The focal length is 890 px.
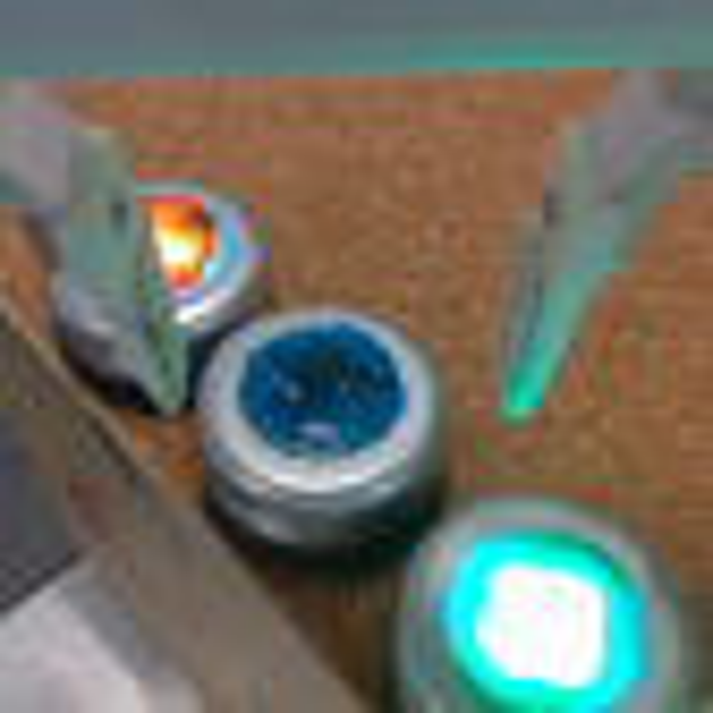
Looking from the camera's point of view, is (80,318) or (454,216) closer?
(80,318)

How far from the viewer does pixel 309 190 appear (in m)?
0.34

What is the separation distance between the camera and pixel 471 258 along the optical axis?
12.57 inches

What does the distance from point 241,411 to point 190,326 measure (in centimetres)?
3.9

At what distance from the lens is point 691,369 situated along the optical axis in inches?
11.36

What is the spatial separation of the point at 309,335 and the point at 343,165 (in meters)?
0.13

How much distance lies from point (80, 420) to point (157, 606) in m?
0.22

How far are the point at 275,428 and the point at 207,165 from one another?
162mm

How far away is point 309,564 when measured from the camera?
24.2 centimetres

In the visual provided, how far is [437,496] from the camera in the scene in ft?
0.81

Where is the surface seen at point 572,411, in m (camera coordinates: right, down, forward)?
(0.065, 0.017, 0.279)

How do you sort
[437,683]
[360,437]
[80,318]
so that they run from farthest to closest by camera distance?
[80,318], [360,437], [437,683]

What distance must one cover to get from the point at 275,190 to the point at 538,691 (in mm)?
216

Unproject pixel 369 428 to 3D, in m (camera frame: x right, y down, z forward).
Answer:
(0.001, 0.018, 0.228)

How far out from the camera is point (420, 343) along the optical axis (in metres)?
0.30

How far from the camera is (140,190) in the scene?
0.28 meters

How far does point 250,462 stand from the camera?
0.742 ft

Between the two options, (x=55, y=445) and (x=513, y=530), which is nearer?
(x=513, y=530)

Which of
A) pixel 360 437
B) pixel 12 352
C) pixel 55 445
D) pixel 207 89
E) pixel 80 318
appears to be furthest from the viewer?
pixel 55 445

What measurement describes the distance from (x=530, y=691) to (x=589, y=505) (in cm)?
7.9

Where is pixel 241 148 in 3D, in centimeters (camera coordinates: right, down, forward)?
(-4.9, -8.4, 35.9)

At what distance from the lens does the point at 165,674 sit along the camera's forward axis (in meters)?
0.66

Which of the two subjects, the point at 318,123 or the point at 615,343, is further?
the point at 318,123
